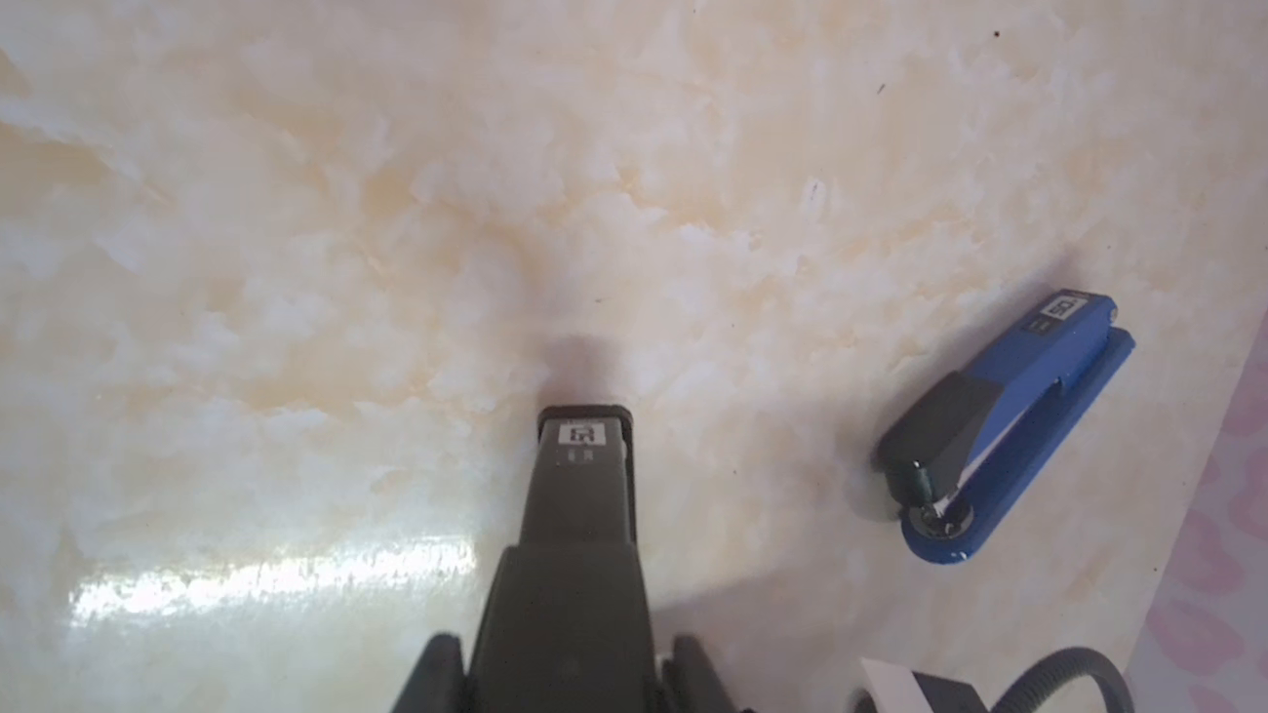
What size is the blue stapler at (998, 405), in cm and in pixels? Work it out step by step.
True span: about 14.6 cm
Endpoints: (903, 528), (1086, 293)
Apparent span = sqrt((1086 - 903)^2 + (528 - 293)^2) = 298 px
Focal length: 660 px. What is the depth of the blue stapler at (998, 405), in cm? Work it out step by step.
Depth = focal length * true span / apparent span = 660 * 14.6 / 298 = 32.3 cm
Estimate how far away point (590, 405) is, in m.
0.233
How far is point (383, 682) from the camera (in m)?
0.232
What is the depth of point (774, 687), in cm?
33.2
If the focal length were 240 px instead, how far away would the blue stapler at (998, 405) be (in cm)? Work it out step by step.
Depth = focal length * true span / apparent span = 240 * 14.6 / 298 = 11.8 cm
